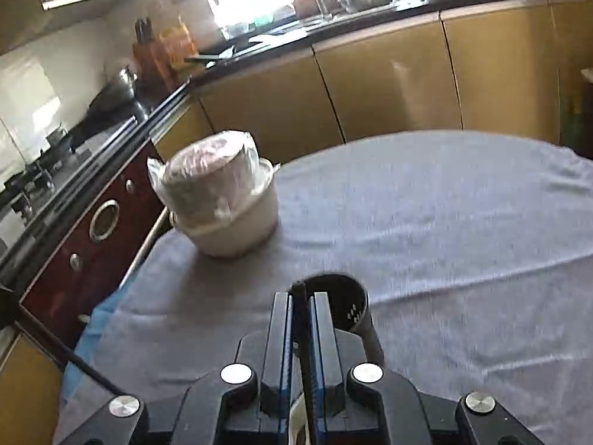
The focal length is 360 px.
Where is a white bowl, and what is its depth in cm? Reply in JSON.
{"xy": [232, 237], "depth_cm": 51.8}
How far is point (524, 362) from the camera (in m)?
0.267
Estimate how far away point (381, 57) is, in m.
1.050
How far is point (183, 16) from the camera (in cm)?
151.0
